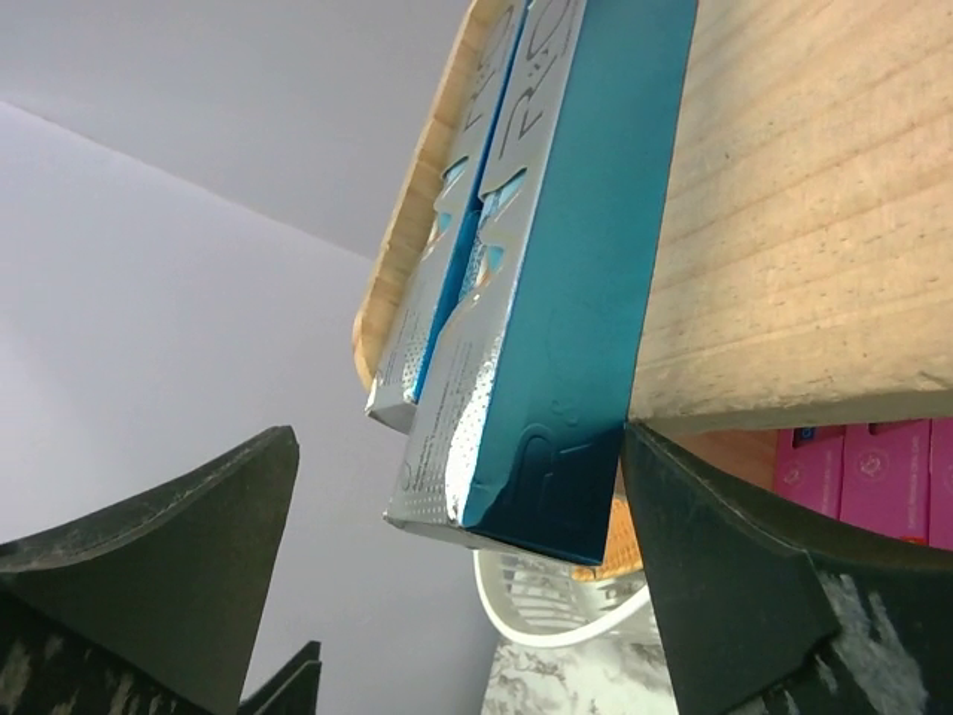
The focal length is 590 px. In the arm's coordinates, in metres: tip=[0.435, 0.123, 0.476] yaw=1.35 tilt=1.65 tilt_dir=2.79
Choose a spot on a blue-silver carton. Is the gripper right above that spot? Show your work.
Blue-silver carton: at (514, 443)
Going straight down, the gripper lands at: (456, 438)
Offset right in the picture ≈ 0.020 m
Offset up in the picture ≈ -0.014 m
Picture right, in the arm's axes = (cos(yaw), sin(yaw)) = (cos(1.35), sin(1.35)) = (0.219, 0.976)
Picture up, in the arm's axes = (-sin(yaw), cos(yaw)) = (-0.976, 0.219)
Move = offset right · picture right + offset up · picture up = 0.020 · (0.219, 0.976) + (-0.014) · (-0.976, 0.219) = (0.018, 0.016) m
Goal = tip + move = (0.435, 0.123) + (0.018, 0.016) = (0.453, 0.139) m
Length of the move = √(0.018² + 0.016²) = 0.024 m
Lined up (within 0.02 m)? 0.024 ≥ 0.02, so no
